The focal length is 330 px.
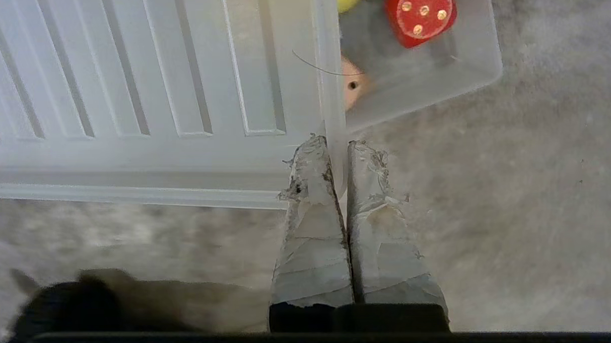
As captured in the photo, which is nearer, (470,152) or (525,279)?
(470,152)

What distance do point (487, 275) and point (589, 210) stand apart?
0.153 meters

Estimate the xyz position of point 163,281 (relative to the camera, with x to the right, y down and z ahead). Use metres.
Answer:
(-0.225, 0.175, 0.515)

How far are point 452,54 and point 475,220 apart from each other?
0.224m

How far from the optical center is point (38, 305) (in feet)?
1.509

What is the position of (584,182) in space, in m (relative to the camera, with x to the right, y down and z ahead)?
(0.345, 0.014, 0.393)

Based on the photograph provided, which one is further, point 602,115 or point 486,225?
point 486,225

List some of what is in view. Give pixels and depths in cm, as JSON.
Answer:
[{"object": "box", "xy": [469, 72], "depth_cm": 29.7}]

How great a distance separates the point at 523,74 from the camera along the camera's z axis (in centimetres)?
34.7

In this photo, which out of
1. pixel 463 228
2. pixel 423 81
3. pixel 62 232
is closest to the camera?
pixel 423 81

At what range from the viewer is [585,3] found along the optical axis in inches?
12.40

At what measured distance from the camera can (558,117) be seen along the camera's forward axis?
14.26 inches

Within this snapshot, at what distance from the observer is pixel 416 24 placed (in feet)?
0.944

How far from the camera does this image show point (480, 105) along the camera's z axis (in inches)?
14.31

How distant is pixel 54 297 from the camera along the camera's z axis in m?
0.465

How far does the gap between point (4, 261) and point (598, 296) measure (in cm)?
91.6

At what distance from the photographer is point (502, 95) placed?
358mm

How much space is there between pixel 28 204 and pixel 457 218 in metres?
0.609
